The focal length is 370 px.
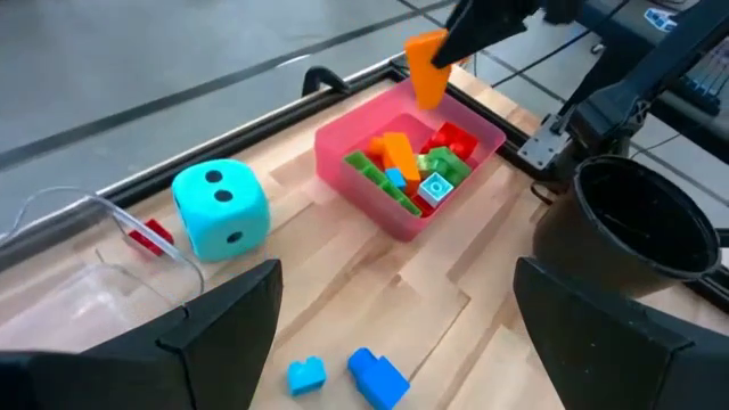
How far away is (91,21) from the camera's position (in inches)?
81.16

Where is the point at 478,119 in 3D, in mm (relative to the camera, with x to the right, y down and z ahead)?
(179, -144, 591)

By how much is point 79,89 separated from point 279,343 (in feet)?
6.530

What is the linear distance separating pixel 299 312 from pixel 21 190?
5.120 feet

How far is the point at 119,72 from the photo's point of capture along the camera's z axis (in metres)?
1.856

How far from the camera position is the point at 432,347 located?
405mm

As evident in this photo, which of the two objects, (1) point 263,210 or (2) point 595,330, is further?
(1) point 263,210

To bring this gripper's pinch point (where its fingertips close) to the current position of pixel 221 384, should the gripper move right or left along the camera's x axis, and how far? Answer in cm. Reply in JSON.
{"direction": "left", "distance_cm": 3.8}

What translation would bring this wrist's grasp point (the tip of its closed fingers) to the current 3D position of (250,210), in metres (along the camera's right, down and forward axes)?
(-0.128, -0.017, 0.261)

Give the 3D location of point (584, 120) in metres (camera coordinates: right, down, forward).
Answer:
(0.315, -0.128, 0.530)

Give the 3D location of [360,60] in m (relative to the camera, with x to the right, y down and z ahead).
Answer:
(-0.046, -0.955, 2.384)

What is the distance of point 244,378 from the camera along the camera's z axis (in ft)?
0.268

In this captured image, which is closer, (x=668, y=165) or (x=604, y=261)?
(x=604, y=261)

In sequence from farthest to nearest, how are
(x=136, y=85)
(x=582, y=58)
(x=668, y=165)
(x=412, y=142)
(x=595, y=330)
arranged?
(x=582, y=58), (x=668, y=165), (x=136, y=85), (x=412, y=142), (x=595, y=330)

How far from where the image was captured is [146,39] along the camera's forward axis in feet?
6.789

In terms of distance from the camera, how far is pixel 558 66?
113.83 inches

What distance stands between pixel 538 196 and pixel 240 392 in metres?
0.601

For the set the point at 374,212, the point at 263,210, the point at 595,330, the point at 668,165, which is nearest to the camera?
the point at 595,330

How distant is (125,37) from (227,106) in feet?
2.585

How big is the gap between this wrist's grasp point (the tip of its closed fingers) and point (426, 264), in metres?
0.370

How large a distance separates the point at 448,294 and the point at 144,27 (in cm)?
246.7

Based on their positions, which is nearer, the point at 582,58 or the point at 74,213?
the point at 74,213

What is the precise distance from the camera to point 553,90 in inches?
104.25

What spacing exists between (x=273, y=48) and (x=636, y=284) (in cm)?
232.9

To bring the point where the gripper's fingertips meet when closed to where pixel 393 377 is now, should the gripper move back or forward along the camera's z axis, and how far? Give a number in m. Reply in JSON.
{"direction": "forward", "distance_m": 0.234}

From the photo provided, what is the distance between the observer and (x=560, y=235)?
0.451m

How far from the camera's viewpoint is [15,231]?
367 millimetres
